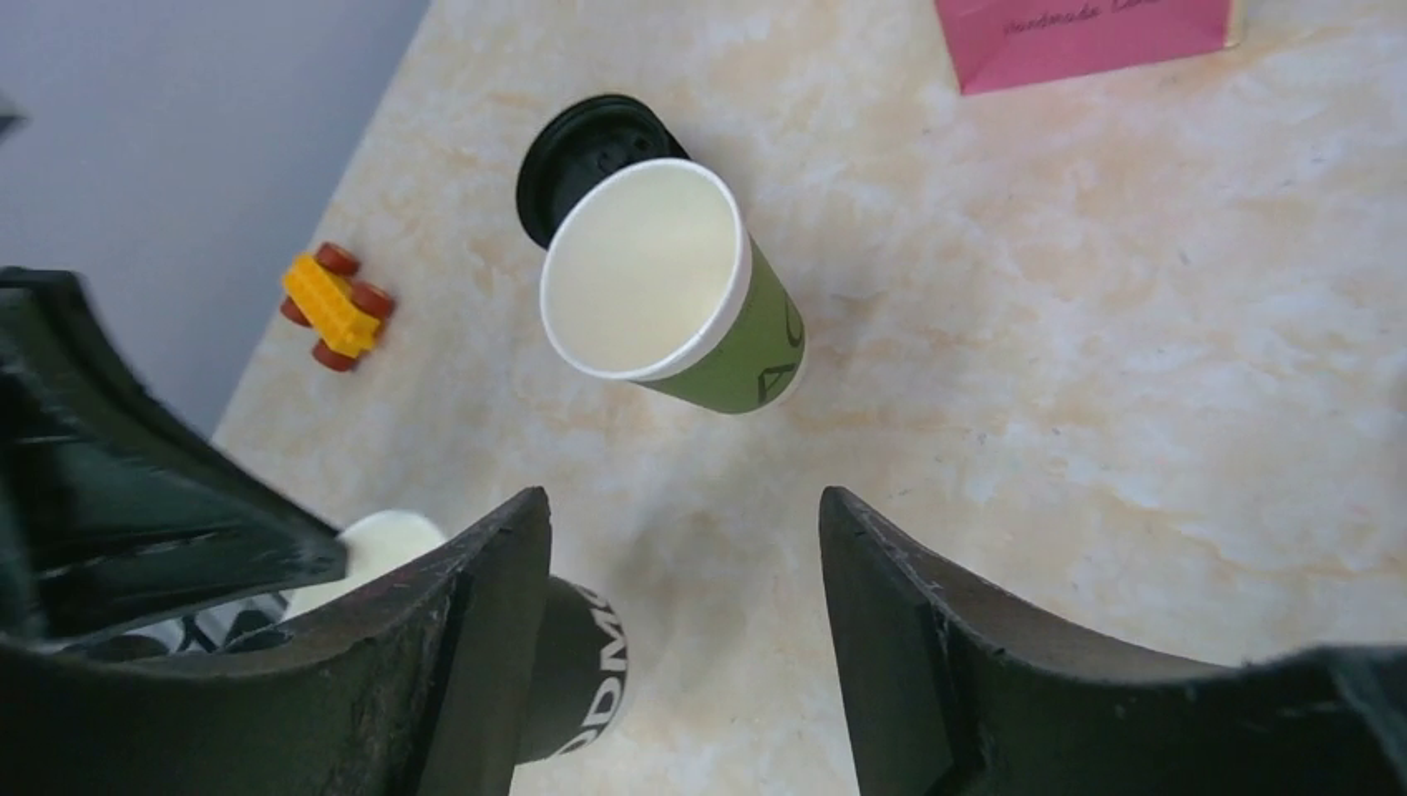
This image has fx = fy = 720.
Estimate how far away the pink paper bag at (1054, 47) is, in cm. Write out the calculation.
Actual size ~ 11.1 cm
Opposite edges: (949, 47), (1225, 47)
Size in the image = 1225 - 949 = 276 px
Distance from the camera = focal length * actual size / size in the image = 720 * 11.1 / 276 = 29.0 cm
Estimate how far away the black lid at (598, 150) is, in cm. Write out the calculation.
Actual size ~ 8.9 cm
Opposite edges: (518, 201), (655, 116)
Size in the image = sqrt((655 - 518)**2 + (201 - 116)**2) = 161 px
Distance from the camera = focal length * actual size / size in the image = 720 * 8.9 / 161 = 39.8 cm
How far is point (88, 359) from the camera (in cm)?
20.4
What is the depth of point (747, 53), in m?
0.417
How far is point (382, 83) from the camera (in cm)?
63.2
